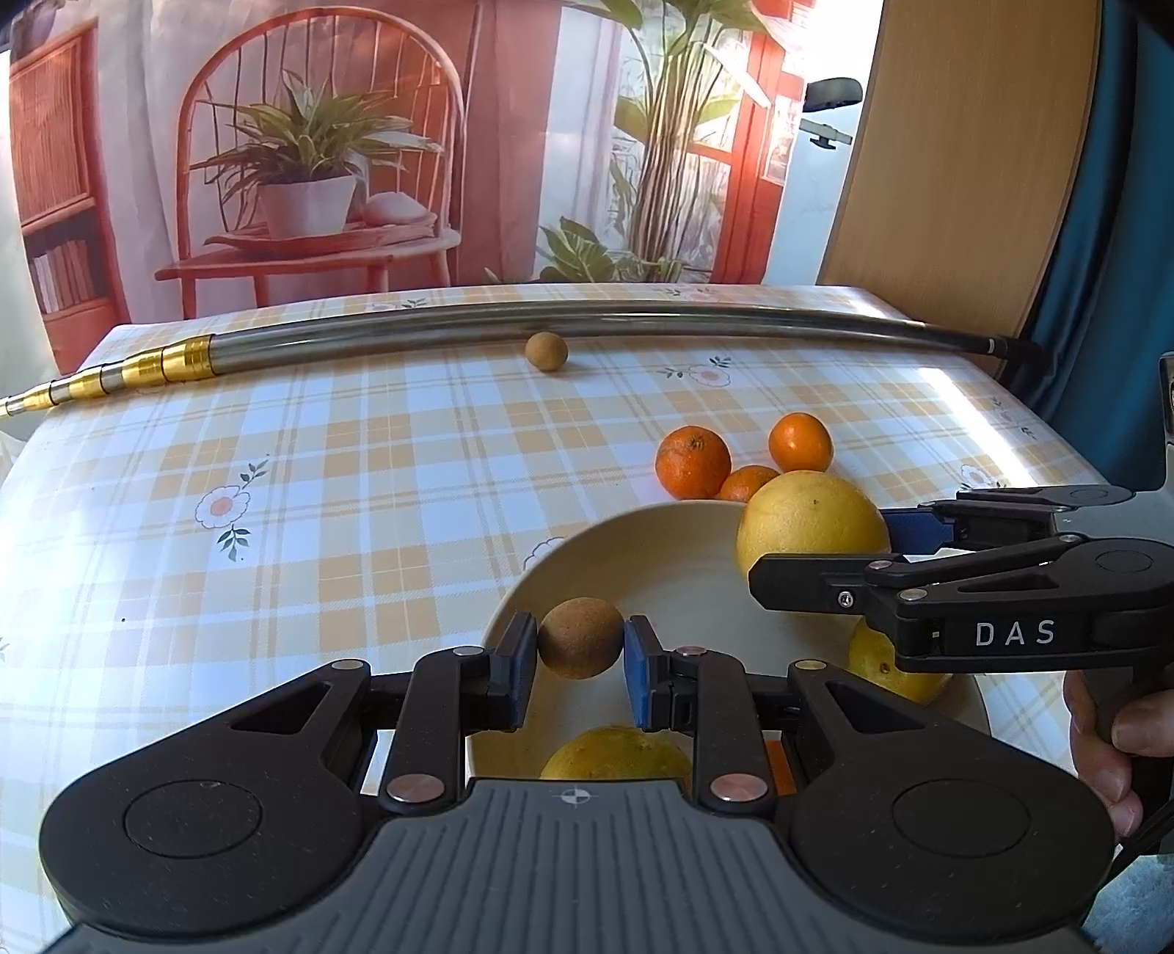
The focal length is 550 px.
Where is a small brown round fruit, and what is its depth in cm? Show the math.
Position in the image: (580, 637)
Opposite edges: (581, 596), (581, 679)
Size in pixels = 679 - 596 = 83 px
Actual size ~ 2.3 cm
Distance = focal length * actual size / size in pixels = 550 * 2.3 / 83 = 15.2 cm
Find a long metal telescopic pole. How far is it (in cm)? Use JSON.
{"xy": [514, 331], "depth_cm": 37.3}
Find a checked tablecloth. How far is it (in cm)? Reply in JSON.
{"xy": [294, 470], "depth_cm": 26.2}
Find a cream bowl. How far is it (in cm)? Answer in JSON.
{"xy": [661, 544], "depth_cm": 22.8}
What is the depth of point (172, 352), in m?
0.30
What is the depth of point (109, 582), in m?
0.19
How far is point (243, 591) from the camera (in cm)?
20.4
